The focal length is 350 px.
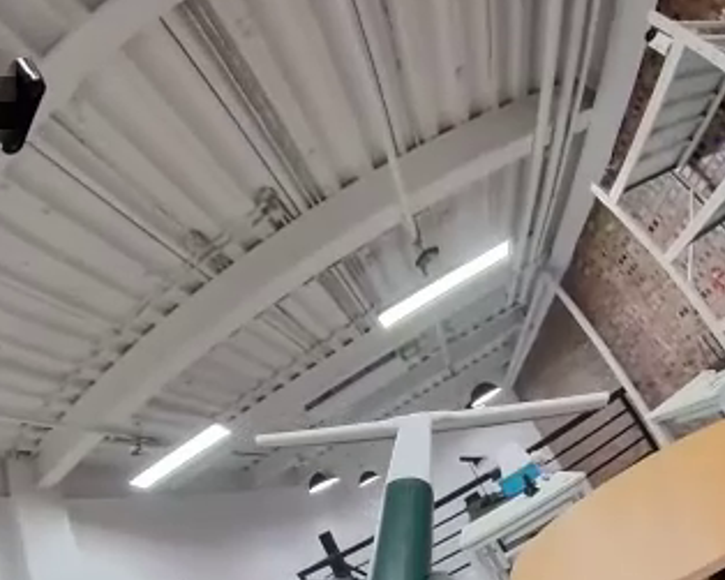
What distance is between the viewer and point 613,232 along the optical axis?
2.636 metres

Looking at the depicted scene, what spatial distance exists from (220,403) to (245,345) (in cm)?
102.3

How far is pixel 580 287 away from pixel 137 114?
4027mm

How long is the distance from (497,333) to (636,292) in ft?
9.068

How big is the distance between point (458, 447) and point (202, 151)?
5.610 meters

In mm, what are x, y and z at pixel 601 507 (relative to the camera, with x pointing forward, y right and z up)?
(884, 843, -713)

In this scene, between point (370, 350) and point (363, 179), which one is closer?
point (363, 179)

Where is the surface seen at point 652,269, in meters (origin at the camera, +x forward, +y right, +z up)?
(2.326, 2.284, 0.304)

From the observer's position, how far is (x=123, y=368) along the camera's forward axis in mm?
2372

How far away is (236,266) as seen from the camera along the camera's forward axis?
2.379 metres

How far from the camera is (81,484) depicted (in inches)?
113.42

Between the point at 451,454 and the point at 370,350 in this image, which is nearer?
the point at 370,350

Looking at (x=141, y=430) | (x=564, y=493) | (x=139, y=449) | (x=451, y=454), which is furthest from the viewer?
(x=451, y=454)

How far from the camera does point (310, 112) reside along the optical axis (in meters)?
1.935

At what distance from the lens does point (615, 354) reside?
129.49 inches

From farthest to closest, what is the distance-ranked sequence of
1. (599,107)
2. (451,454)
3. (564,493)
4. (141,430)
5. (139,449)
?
(451,454) → (141,430) → (139,449) → (599,107) → (564,493)

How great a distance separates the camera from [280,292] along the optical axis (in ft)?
7.620

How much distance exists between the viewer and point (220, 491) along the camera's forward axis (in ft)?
14.965

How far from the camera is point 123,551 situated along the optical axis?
2.729 metres

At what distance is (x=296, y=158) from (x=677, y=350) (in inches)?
128.97

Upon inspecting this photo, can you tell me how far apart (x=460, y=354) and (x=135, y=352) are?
4.375 m

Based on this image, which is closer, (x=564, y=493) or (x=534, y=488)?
(x=564, y=493)

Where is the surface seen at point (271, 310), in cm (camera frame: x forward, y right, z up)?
(298.3, -77.8, -16.0)
